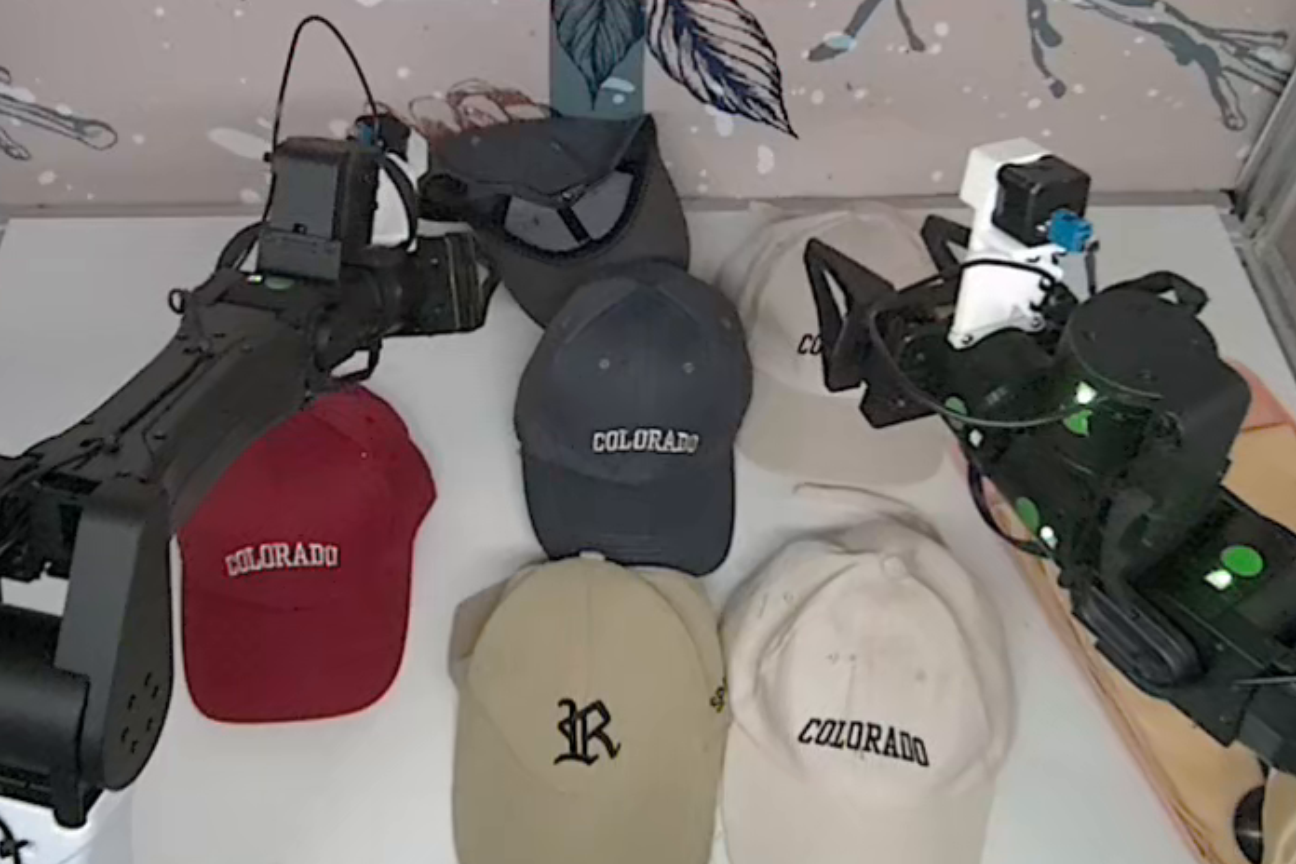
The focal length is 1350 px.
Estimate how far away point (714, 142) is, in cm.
123.9
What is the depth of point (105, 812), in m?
0.56
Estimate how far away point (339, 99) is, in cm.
120.5
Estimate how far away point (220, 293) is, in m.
0.73
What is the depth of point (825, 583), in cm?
87.7
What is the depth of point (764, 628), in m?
0.91
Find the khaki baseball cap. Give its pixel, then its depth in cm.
(589, 691), 85.8 cm
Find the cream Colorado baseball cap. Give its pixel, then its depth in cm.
(872, 693), 86.2 cm
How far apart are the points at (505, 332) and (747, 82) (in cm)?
31.7
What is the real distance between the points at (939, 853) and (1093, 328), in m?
0.46
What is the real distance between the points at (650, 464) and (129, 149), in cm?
57.8
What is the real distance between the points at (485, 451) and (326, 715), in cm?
23.8
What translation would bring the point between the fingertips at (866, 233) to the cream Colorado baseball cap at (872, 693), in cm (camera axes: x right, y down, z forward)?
3.7, 28.3, 14.3
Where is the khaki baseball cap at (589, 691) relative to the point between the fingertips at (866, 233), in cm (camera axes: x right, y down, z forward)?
-14.3, 28.1, 13.9
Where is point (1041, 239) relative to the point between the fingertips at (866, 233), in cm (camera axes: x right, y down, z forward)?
4.3, 1.1, -13.8
